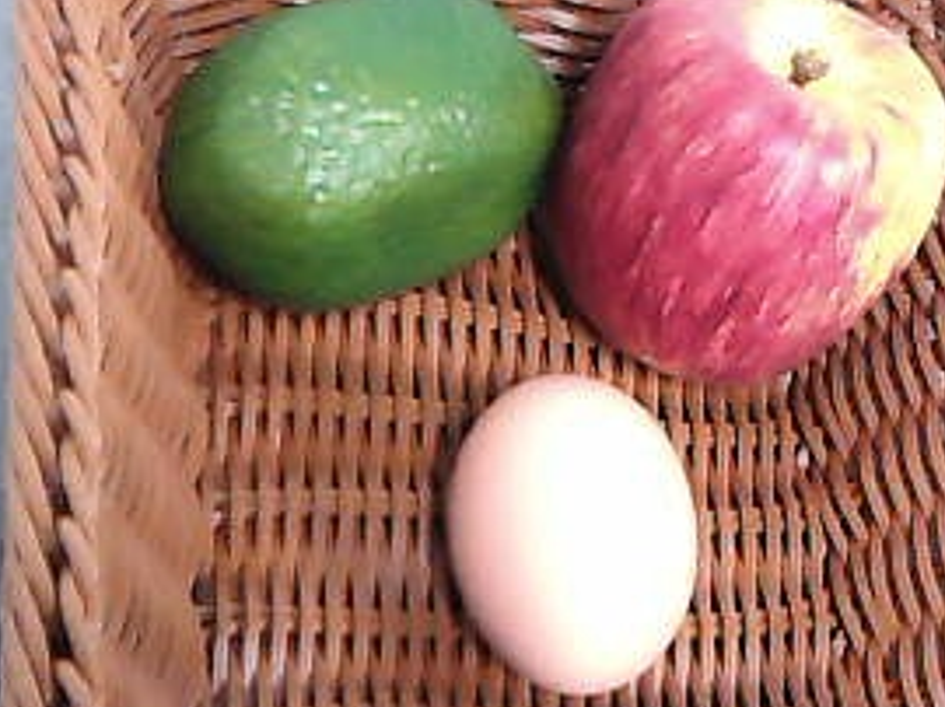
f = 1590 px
If a scanner bar swept this photo starting at its right side, which would it pass over later, the red-yellow apple located at (750, 169) or the dark green rounded fruit located at (362, 138)?
=> The dark green rounded fruit.
In the camera view, does sliding the red-yellow apple located at (750, 169) away from the dark green rounded fruit located at (362, 138) mean moving it right or left?
=> Right.
